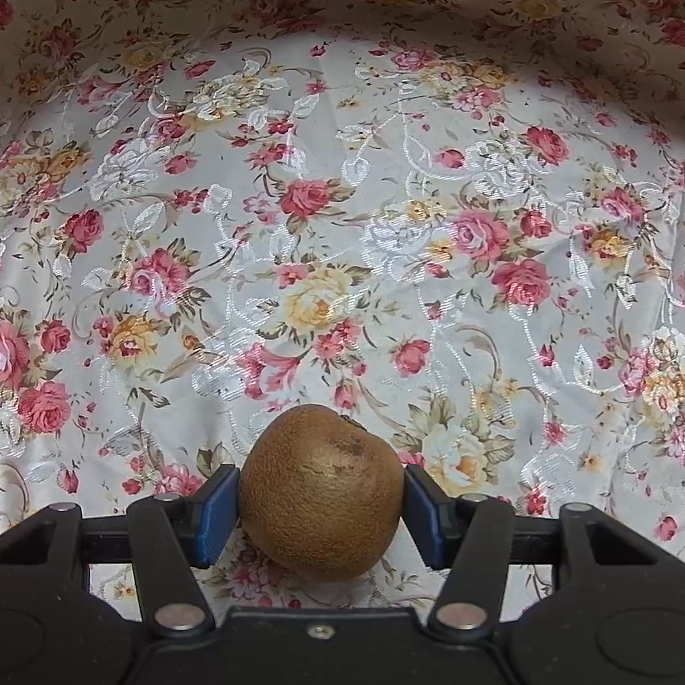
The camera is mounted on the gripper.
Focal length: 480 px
Q: I'm curious how wide the brown kiwi is. No need to be exact.
A: 49 mm
Q: Give the 3D distance separating the brown kiwi seen at (321, 491) and the cloth seen at (318, 234). No need to be exact.
A: 128 mm
